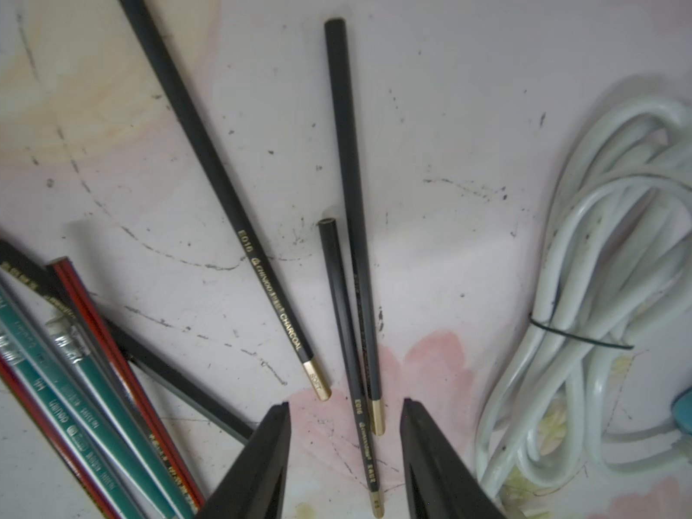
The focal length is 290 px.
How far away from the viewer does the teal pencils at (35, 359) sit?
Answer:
Roughly 12.6 centimetres.
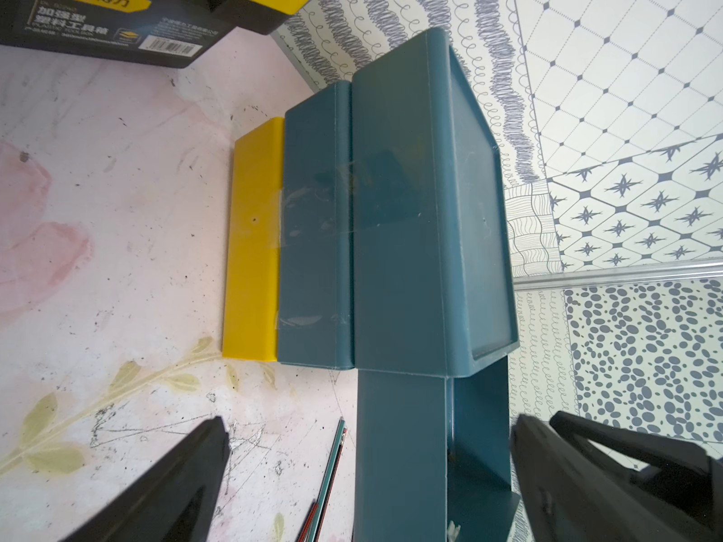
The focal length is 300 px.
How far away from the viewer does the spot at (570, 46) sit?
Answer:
Roughly 36.1 centimetres.
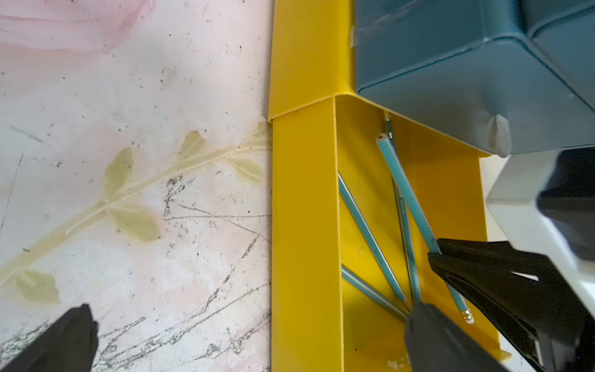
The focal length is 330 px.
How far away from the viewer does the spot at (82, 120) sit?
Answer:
Roughly 15.6 centimetres.
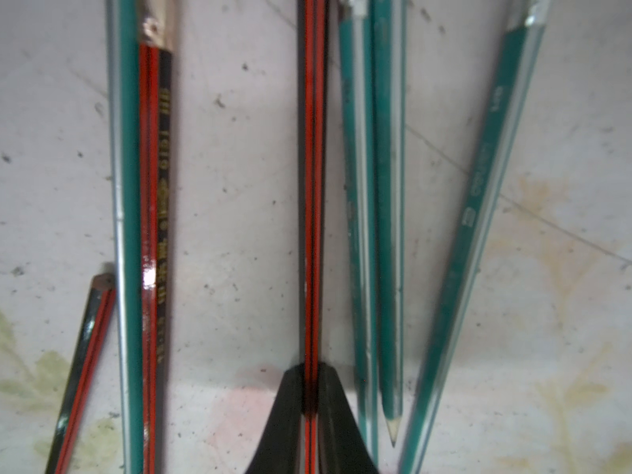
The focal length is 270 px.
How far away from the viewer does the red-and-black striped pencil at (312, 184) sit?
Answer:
Roughly 7.3 centimetres.
